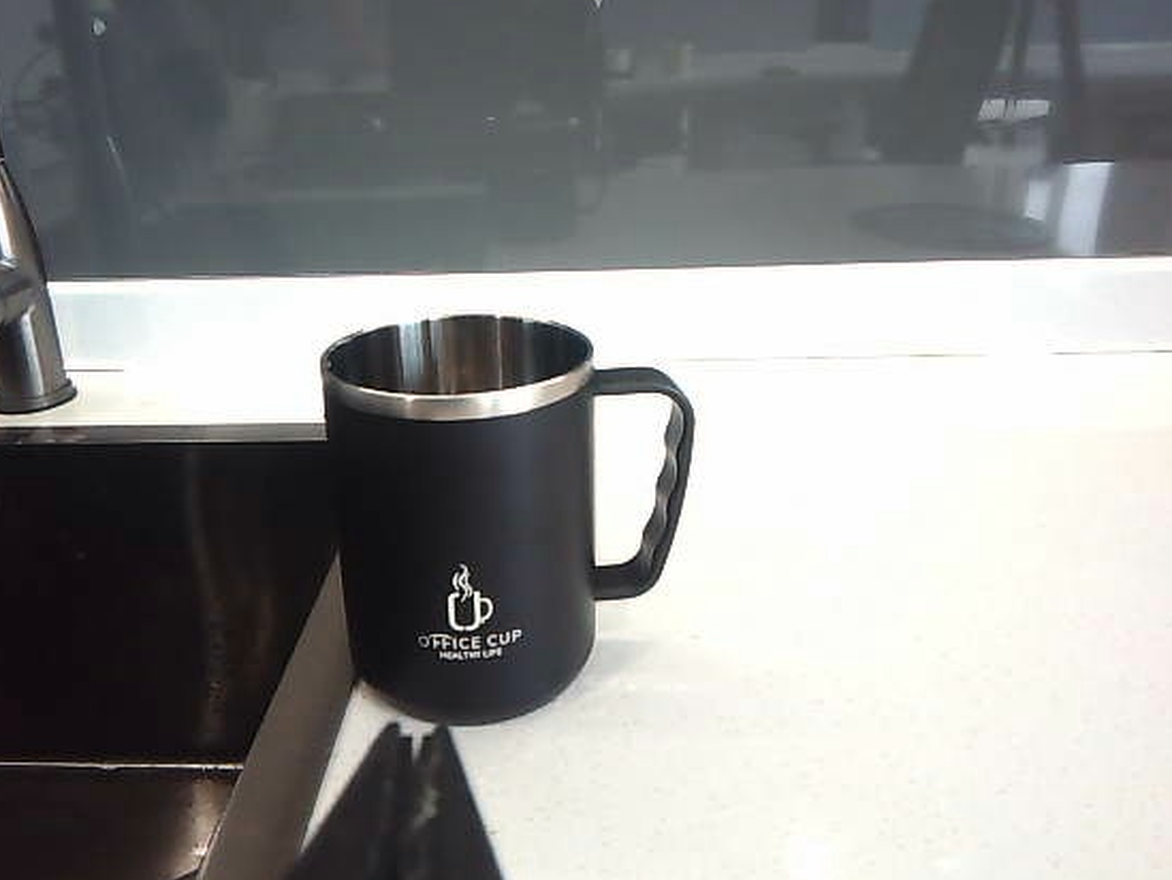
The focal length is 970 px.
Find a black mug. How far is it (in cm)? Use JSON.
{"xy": [460, 417], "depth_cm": 26.0}
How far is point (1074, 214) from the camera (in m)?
0.60
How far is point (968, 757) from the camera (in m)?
0.28
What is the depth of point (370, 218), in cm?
62.1
